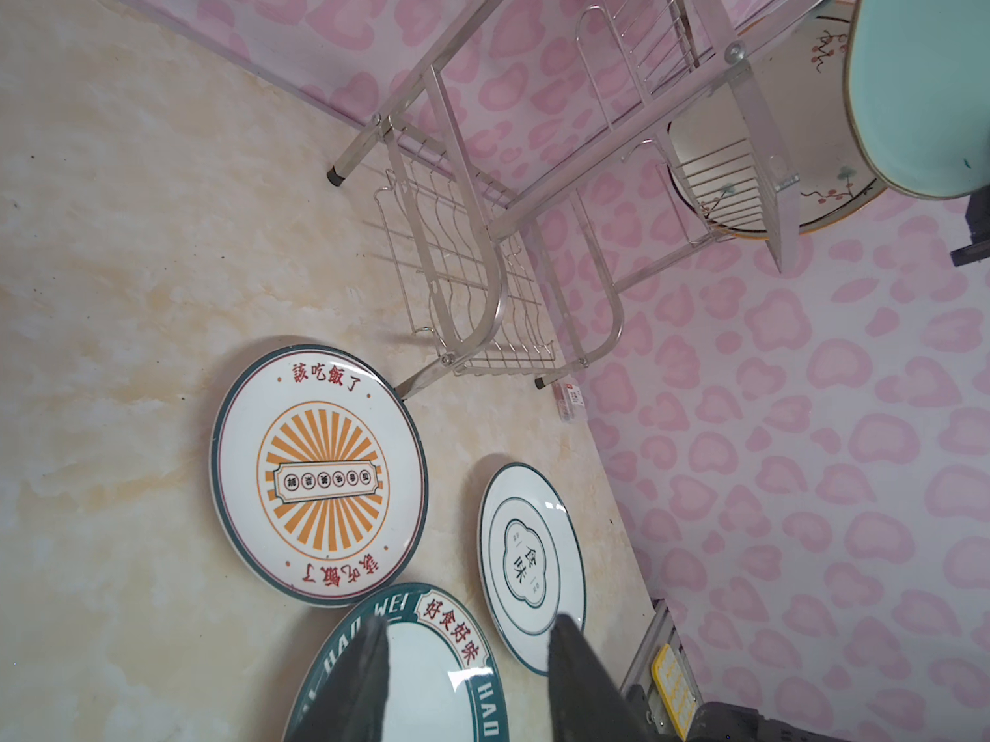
the dish rack near <480, 242> lateral side: right
Gripper-view vertical move to the dish rack near <480, 242>: up
L/R of the plate near <315, 453> w.r.t. gripper: left
